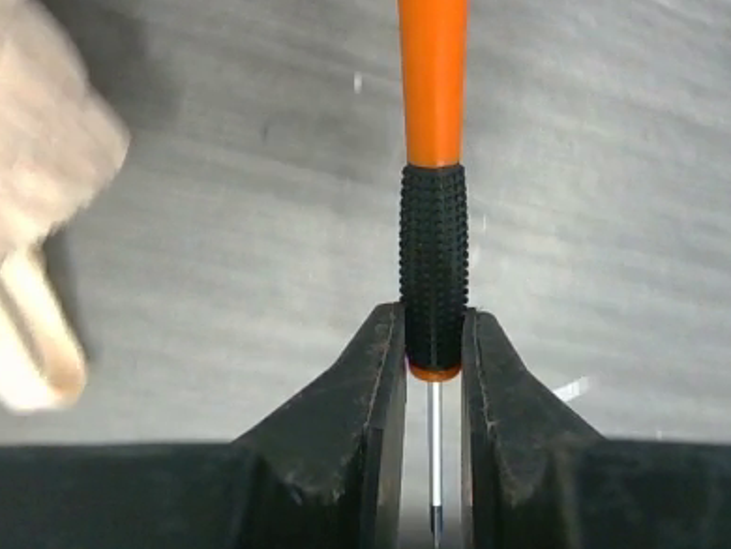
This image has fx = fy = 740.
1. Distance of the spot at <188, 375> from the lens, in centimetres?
21 centimetres
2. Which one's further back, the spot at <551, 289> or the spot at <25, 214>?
The spot at <551, 289>
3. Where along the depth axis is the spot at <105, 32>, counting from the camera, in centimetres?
16 centimetres
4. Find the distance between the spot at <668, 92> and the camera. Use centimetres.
18 centimetres
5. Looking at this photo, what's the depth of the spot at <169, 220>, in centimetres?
18 centimetres
